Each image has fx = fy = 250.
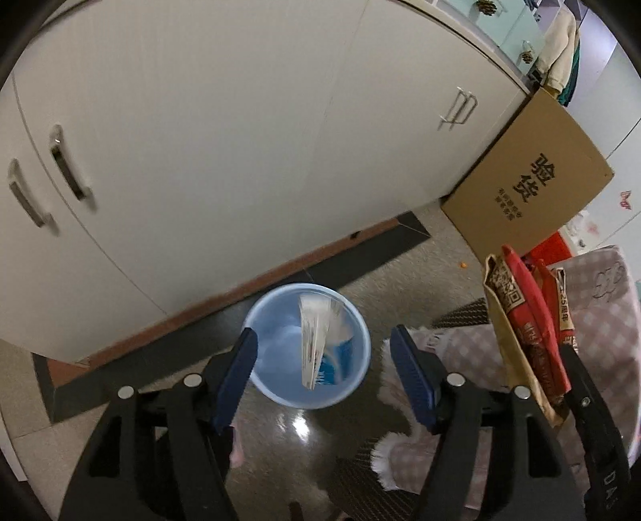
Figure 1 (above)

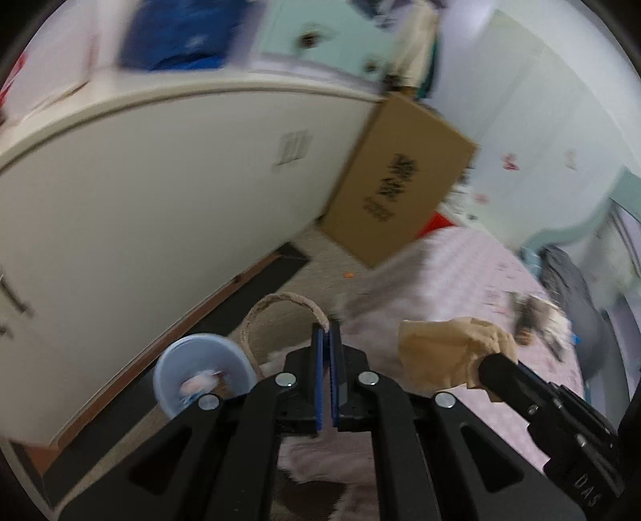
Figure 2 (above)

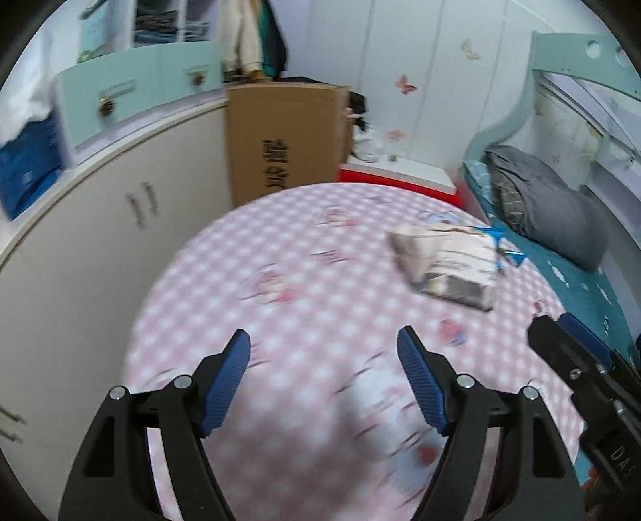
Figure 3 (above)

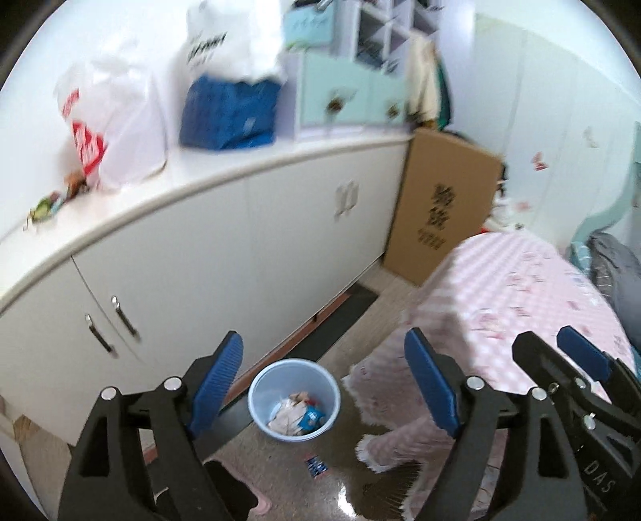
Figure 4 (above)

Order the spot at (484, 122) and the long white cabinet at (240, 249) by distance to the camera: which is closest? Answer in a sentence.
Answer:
Of the spot at (484, 122) and the long white cabinet at (240, 249), the one in front from the camera's view is the long white cabinet at (240, 249).
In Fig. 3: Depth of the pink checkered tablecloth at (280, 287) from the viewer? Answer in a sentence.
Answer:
The depth of the pink checkered tablecloth at (280, 287) is 24.2 cm.
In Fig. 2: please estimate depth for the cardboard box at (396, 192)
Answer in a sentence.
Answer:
The camera is separated from the cardboard box at (396, 192) by 103.3 cm.
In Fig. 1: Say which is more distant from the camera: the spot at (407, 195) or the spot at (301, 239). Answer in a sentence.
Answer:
Given the spot at (407, 195) and the spot at (301, 239), the farther one from the lens is the spot at (407, 195).
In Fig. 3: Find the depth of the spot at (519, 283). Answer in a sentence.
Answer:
Measured from the camera, the spot at (519, 283) is 27.4 cm away.
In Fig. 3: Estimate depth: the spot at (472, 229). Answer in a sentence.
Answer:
Measured from the camera, the spot at (472, 229) is 28.4 cm away.
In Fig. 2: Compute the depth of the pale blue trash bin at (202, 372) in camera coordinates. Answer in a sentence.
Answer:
The distance between the lens and the pale blue trash bin at (202, 372) is 65.0 cm.
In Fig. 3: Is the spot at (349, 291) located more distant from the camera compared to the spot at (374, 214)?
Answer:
No.
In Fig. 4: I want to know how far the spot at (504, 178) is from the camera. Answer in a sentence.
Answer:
The camera is separated from the spot at (504, 178) by 121.8 cm.
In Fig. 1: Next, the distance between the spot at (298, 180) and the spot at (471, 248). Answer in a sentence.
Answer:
The distance separating the spot at (298, 180) and the spot at (471, 248) is roughly 103.1 cm.
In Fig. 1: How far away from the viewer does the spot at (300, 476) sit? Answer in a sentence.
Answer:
Measured from the camera, the spot at (300, 476) is 52.7 cm away.
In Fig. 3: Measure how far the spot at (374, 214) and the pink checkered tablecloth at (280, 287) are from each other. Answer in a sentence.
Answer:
From the spot at (374, 214) to the pink checkered tablecloth at (280, 287) it is 18.7 cm.
